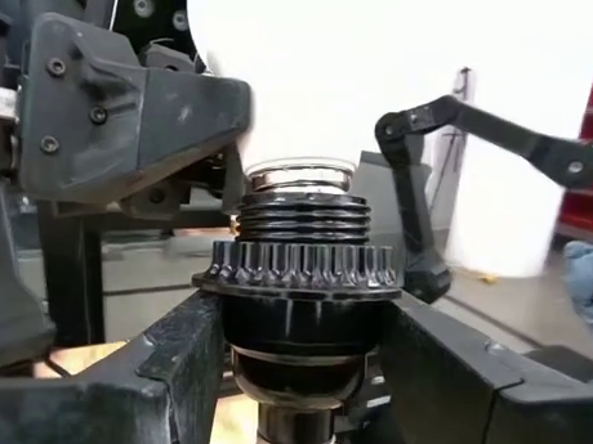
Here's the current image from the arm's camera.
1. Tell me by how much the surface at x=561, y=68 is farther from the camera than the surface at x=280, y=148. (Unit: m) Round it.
roughly 2.81 m
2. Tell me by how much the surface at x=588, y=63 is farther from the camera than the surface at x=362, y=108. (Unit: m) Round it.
roughly 2.79 m
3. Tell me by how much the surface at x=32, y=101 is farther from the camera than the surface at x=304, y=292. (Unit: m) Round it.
roughly 0.05 m
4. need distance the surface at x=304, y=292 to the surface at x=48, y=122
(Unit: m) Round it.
roughly 0.11 m
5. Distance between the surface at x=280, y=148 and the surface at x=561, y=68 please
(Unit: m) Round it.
roughly 3.45 m
